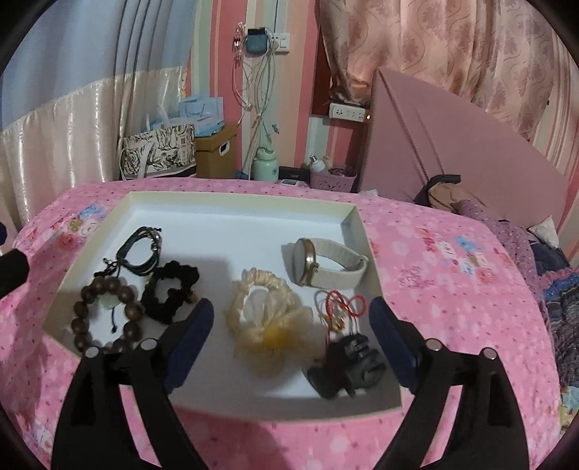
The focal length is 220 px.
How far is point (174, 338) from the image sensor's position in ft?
0.24

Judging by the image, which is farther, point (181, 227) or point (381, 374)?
point (181, 227)

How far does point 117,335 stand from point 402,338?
0.23m

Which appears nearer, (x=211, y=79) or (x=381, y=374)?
(x=381, y=374)

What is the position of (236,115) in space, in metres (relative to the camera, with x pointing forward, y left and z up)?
(0.854, 0.234, 0.536)

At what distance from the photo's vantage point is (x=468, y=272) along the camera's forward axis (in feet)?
0.77

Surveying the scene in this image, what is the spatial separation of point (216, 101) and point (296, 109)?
34.3 centimetres

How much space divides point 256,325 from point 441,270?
0.23 m

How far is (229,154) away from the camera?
89.3 centimetres

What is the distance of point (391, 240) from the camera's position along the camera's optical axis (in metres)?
0.28

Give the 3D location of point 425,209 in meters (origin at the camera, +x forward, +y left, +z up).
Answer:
(0.354, -0.248, 0.051)

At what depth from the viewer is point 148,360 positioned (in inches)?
2.27

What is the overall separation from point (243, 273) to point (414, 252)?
21.3cm

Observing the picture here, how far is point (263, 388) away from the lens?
14.5 cm

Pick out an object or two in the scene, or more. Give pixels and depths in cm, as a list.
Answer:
- white tray (235, 201): 28.2 cm

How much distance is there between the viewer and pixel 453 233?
0.30m

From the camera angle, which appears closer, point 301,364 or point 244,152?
point 301,364

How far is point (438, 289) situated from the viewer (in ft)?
0.70
